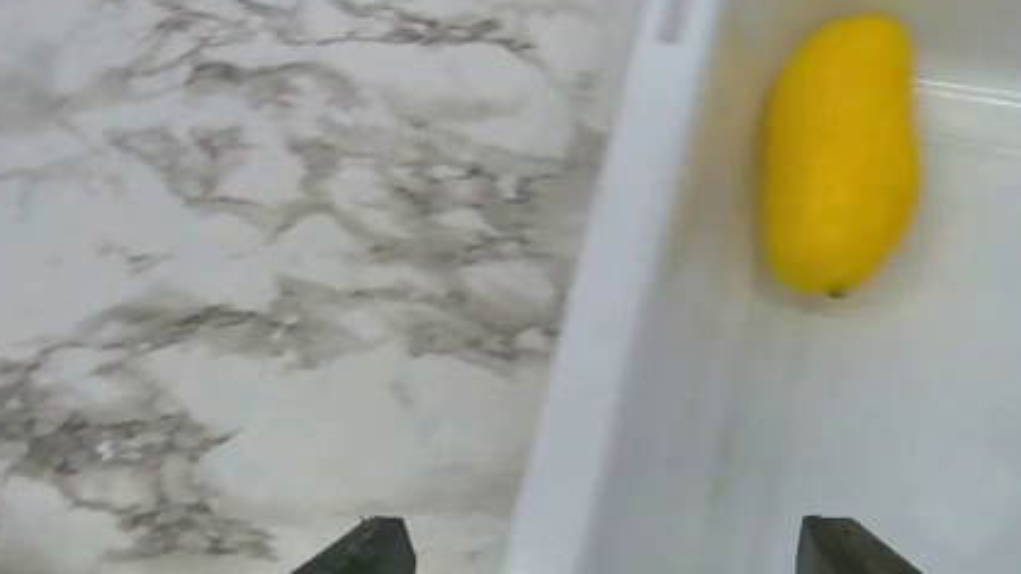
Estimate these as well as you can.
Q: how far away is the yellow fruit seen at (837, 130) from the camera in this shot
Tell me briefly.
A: Measured from the camera, the yellow fruit seen at (837, 130) is 40.4 centimeters away.
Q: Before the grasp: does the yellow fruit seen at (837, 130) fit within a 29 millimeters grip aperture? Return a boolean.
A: false
